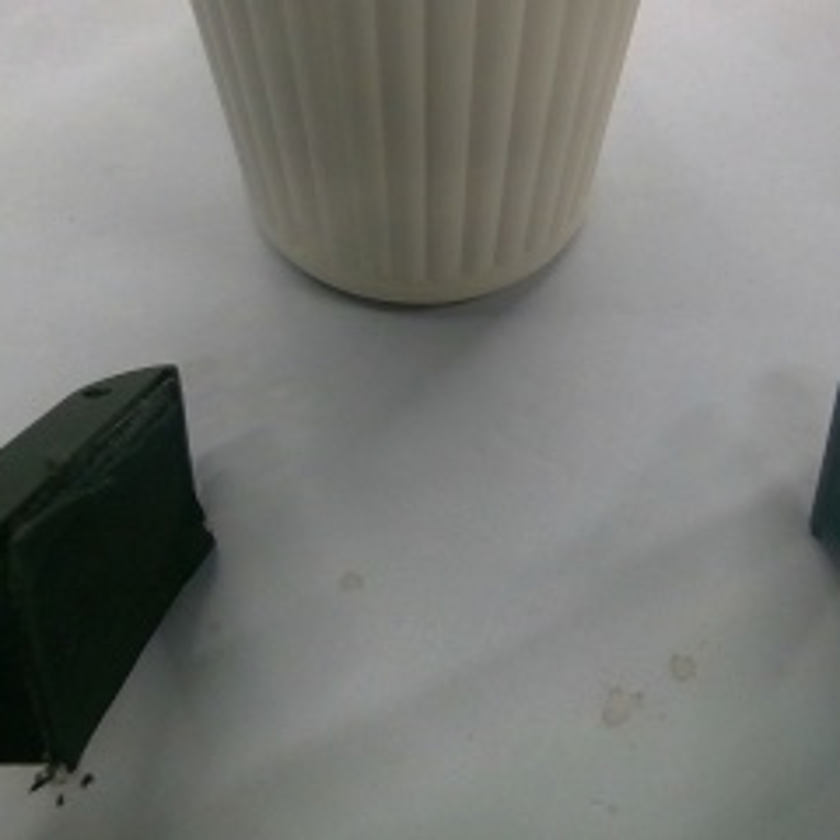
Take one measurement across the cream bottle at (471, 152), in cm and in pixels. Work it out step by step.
True size ≈ 5.0 cm
Opposite edges: (236, 152), (600, 152)
Apparent size = 600 − 236 = 364 px
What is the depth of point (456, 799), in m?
0.087
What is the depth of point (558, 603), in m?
0.097
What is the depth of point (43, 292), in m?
0.116
